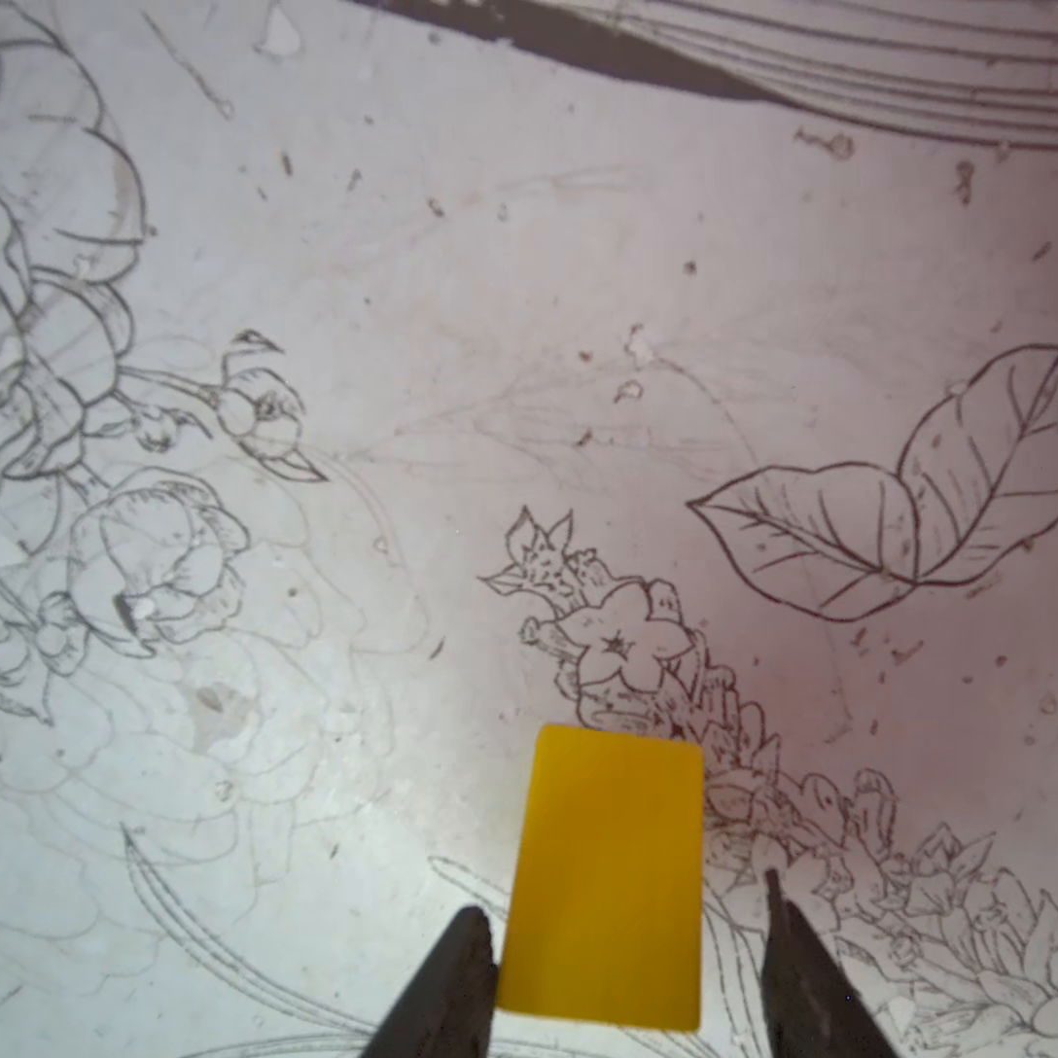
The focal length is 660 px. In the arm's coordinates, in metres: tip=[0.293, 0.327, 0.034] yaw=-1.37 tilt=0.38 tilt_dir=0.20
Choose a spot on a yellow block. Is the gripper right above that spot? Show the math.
Yellow block: at (600, 958)
Spot straight below the gripper: (630, 947)
Offset right in the picture ≈ -0.005 m
Offset up in the picture ≈ 0.000 m
Picture right, in the arm's axes = (cos(yaw), sin(yaw)) = (cos(-1.37), sin(-1.37)) = (0.199, -0.980)
Picture up, in the arm's axes = (-sin(yaw), cos(yaw)) = (0.980, 0.199)
Move = offset right × picture right + offset up × picture up = -0.005 × (0.199, -0.980) + 0.000 × (0.980, 0.199) = (-0.001, 0.005) m
Target = tip + move = (0.293, 0.327) + (-0.001, 0.005) = (0.292, 0.332) m
Length of the move = √((-0.001)² + 0.005²) = 0.005 m
Lined up (within 0.02 m)? 0.005 < 0.02, so yes
